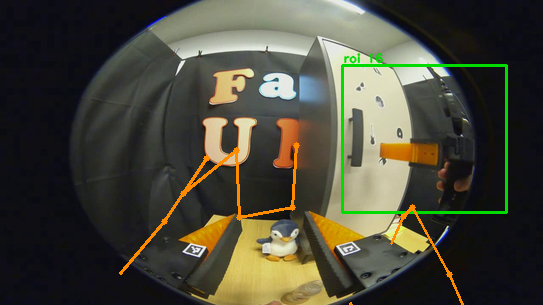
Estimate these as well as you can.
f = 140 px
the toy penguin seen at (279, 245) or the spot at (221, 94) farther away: the spot at (221, 94)
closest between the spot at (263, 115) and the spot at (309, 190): the spot at (309, 190)
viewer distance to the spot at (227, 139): 75.6 centimetres
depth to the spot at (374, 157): 29.1 centimetres
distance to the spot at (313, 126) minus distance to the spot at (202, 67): -31.1 centimetres
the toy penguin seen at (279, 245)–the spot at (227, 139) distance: 66.2 centimetres
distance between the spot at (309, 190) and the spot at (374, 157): 24.0 centimetres
